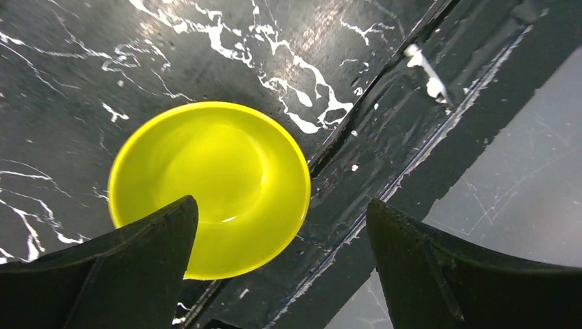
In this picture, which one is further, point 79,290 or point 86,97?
point 86,97

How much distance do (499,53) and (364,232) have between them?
0.188 m

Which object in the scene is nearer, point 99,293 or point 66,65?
point 99,293

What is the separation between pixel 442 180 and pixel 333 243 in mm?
116

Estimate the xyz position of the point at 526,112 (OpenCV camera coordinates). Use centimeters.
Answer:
(21.9, -5.0, 26.7)

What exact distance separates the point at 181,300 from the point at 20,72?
7.88 inches

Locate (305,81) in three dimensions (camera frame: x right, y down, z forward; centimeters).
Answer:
(1.4, -6.1, 21.1)

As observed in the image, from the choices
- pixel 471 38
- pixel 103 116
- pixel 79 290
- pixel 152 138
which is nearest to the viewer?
pixel 79 290

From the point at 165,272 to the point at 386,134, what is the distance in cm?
19.8

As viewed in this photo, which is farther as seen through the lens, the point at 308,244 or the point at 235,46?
the point at 308,244

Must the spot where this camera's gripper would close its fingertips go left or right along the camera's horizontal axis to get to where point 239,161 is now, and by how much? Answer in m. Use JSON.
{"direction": "left", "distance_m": 0.030}

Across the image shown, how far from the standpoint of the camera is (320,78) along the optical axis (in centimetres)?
21.3

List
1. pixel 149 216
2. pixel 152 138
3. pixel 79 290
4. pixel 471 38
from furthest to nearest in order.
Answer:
pixel 471 38 → pixel 152 138 → pixel 149 216 → pixel 79 290

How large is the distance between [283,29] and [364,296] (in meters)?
0.262

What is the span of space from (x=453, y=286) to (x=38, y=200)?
0.244m

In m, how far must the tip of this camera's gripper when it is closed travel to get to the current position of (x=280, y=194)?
0.060

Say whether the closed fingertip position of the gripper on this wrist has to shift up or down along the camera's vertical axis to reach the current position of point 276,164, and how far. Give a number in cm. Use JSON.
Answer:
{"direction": "up", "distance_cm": 2.0}

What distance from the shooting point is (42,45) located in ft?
0.555

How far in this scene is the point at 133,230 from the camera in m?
0.097

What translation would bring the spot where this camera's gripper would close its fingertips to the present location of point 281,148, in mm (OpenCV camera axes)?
(0, -30, 40)

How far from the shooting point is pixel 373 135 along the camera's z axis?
24.2 centimetres

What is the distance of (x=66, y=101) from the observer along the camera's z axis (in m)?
0.182

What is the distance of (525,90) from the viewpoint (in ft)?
0.844

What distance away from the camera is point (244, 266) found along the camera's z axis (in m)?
0.194

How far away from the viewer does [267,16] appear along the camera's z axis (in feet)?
0.626

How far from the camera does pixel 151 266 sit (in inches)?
3.76

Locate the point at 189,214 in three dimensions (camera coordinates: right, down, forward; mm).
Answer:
(-43, 21, 134)
